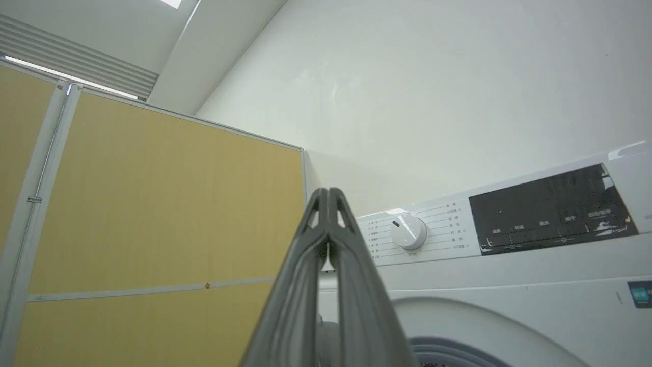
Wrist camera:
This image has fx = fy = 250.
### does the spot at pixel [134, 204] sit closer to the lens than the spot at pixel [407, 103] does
Yes

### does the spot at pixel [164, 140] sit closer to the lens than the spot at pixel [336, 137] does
Yes

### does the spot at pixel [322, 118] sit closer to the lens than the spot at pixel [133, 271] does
No

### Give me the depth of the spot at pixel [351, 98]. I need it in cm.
123.4 centimeters

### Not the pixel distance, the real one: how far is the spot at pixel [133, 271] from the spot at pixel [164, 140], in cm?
47.6 centimeters

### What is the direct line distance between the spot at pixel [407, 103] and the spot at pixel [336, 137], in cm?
39.8 centimeters

